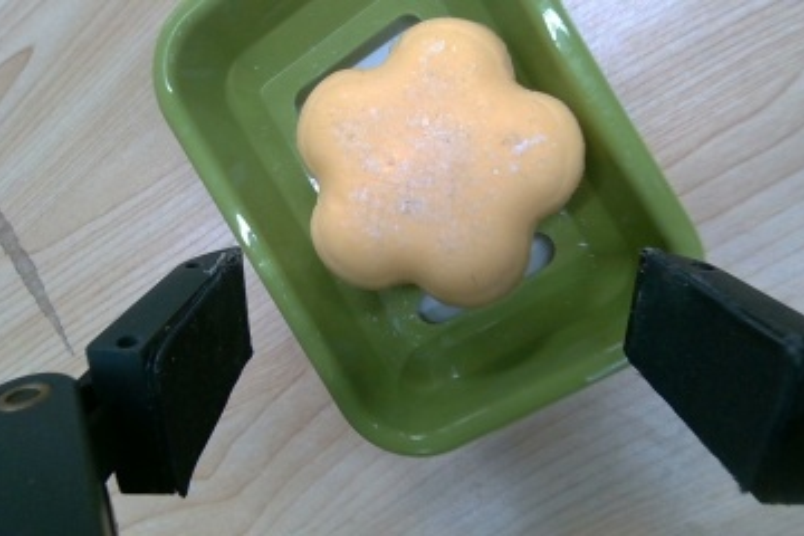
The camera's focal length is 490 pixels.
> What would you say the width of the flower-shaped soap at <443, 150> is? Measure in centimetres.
About 6.1 centimetres, judging by the image.
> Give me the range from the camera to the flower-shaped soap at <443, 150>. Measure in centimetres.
I'd estimate 10.4 centimetres.
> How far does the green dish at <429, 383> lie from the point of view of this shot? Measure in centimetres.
It's about 14.1 centimetres away.
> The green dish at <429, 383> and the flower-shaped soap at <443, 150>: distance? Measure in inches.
Close to 2.7 inches.
